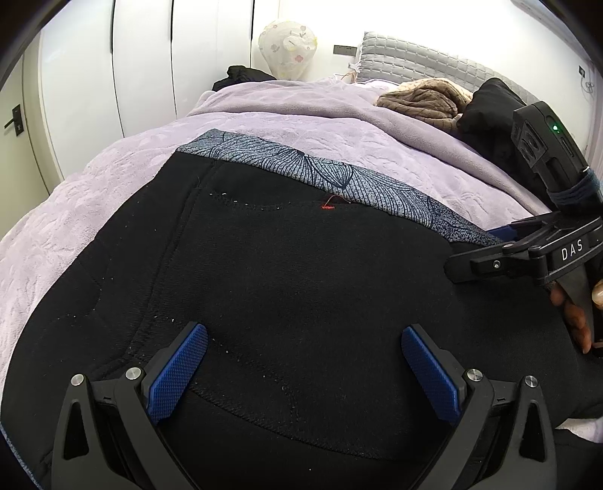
Input: Answer this for the image: pixel (x=123, y=224) closer to the camera than pixel (x=144, y=175)? (yes/no)
Output: yes
Input: Depth-wise, which is further back, pixel (x=262, y=60) or pixel (x=161, y=285)?
Output: pixel (x=262, y=60)
Input: How long would a straight line from pixel (x=144, y=175) to pixel (x=262, y=60) be?
Output: 181.4 centimetres
